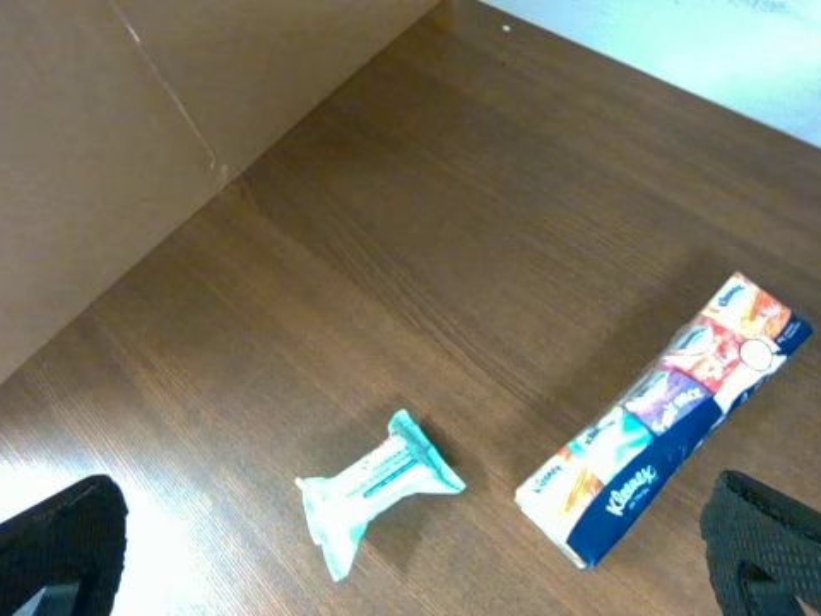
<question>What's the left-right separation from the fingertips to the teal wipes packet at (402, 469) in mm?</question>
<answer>Left by 26 mm.</answer>
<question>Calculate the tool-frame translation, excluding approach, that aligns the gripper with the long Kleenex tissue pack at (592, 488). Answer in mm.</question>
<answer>Right by 114 mm / down by 223 mm.</answer>
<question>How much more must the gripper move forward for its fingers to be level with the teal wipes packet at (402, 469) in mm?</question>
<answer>Approximately 266 mm.</answer>
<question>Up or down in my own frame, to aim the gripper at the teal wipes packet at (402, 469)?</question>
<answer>Down.</answer>
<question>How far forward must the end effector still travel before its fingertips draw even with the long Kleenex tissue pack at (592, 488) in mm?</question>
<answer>Approximately 235 mm.</answer>
